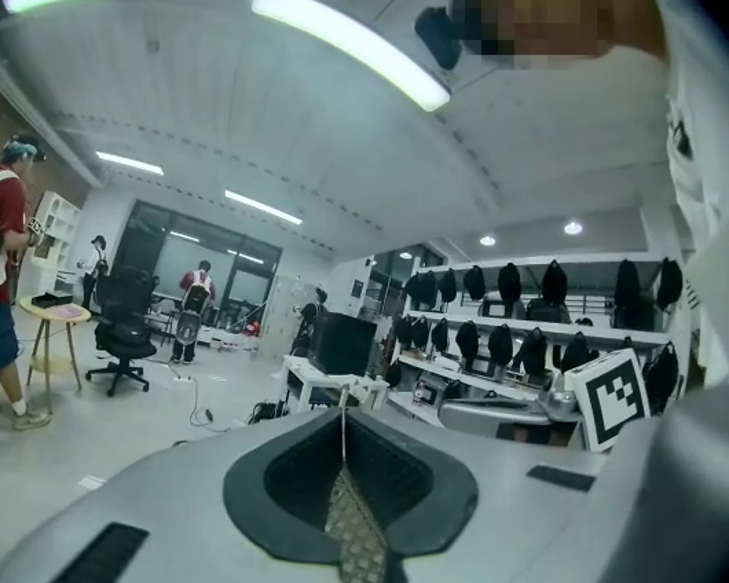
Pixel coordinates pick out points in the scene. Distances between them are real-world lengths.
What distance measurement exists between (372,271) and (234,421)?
16.544ft

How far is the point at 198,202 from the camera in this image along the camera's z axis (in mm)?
3323

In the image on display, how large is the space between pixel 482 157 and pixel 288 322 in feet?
12.912

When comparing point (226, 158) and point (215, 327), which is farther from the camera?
point (215, 327)

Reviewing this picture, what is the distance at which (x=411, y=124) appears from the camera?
1.377 meters

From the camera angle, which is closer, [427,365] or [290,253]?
[427,365]

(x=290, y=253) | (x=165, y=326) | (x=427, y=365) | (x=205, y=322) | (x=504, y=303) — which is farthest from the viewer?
(x=290, y=253)

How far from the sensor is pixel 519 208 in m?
1.996

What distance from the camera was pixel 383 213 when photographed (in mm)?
2968

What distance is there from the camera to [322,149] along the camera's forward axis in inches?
77.27

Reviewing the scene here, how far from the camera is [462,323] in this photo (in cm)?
149.3

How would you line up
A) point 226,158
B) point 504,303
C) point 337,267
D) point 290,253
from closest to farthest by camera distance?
1. point 504,303
2. point 226,158
3. point 290,253
4. point 337,267

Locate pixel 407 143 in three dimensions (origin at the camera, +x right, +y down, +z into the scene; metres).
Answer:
(0.420, -1.353, 1.712)

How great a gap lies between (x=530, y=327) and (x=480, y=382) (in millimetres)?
462

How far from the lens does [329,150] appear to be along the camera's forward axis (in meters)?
1.974

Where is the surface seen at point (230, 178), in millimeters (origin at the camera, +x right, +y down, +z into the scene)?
(-1984, -1788, 2598)

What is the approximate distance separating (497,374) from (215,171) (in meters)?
4.098

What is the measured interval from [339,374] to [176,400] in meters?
1.605

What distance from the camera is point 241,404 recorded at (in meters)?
1.775

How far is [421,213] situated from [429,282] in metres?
1.347

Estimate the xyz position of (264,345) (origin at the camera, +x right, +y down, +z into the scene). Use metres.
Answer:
(-1.949, 1.061, 3.692)

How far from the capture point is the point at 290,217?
9.431 ft

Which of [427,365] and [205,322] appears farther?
[205,322]
